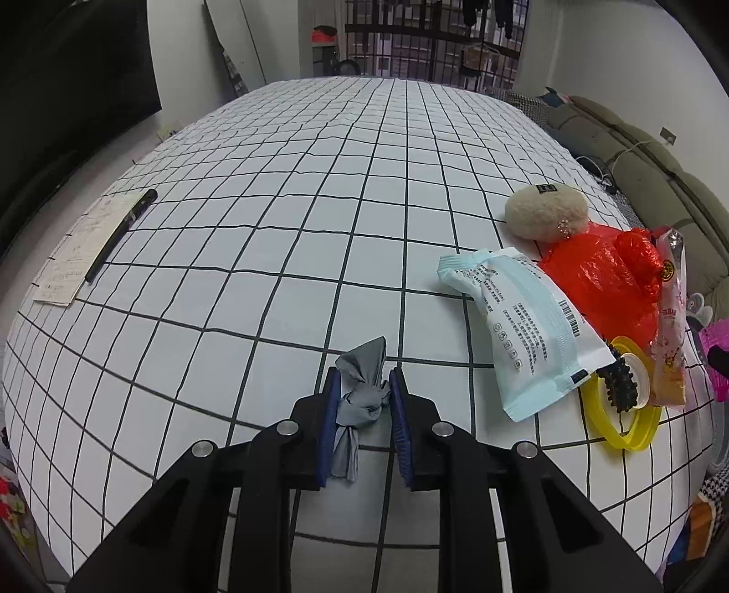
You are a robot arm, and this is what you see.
[request] Estimate the extra distance from the camera to point (555, 236) compared with point (201, 387). [inches]
[reply] around 1.8 inches
[request] Which is farther out, point (297, 452) or point (315, 186)?
[reply] point (315, 186)
[request] How far into the scene is point (386, 325), counting from the camera (inches)?
[reply] around 6.1 inches
[request] how far is point (361, 332) from point (555, 236) in real life
[inches]
[reply] around 6.4 inches
